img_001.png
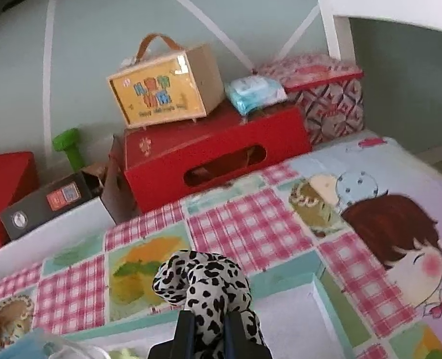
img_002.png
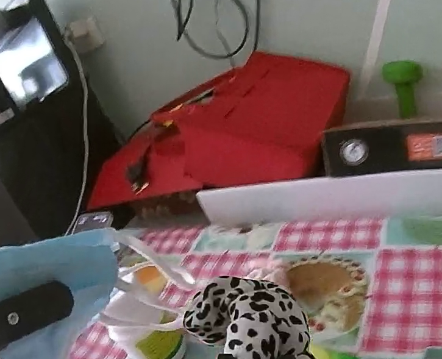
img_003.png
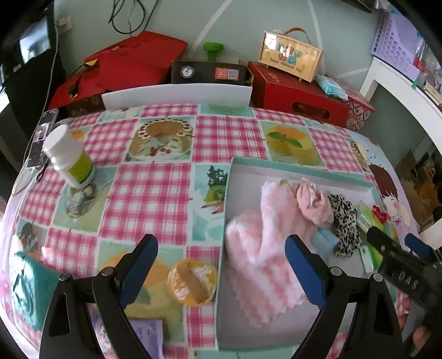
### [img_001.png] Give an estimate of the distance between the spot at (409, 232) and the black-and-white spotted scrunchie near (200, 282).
From the spot at (409, 232) to the black-and-white spotted scrunchie near (200, 282) it is 0.255 m.

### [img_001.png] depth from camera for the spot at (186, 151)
The camera's distance to the spot at (186, 151) comes out to 0.495 m.

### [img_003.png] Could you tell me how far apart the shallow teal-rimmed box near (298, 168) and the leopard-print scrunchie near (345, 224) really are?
Measured point to point, the shallow teal-rimmed box near (298, 168) and the leopard-print scrunchie near (345, 224) are 0.106 m apart.

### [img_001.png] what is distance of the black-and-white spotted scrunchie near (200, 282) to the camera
Relative to the camera, the black-and-white spotted scrunchie near (200, 282) sits at a depth of 0.122 m.

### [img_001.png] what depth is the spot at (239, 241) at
The range from the camera to the spot at (239, 241) is 0.330 m.

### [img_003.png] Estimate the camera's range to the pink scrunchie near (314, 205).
Relative to the camera, the pink scrunchie near (314, 205) sits at a depth of 0.133 m.

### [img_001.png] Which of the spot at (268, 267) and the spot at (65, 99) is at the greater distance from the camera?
In terms of distance to the camera, between the spot at (268, 267) and the spot at (65, 99) the larger belongs to the spot at (65, 99).

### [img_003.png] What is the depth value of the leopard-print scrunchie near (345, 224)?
Looking through the camera, the leopard-print scrunchie near (345, 224) is about 0.177 m away.

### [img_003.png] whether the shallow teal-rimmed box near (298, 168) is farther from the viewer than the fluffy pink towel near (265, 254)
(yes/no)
yes

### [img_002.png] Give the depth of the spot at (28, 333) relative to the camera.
Relative to the camera, the spot at (28, 333) sits at a depth of 0.133 m.

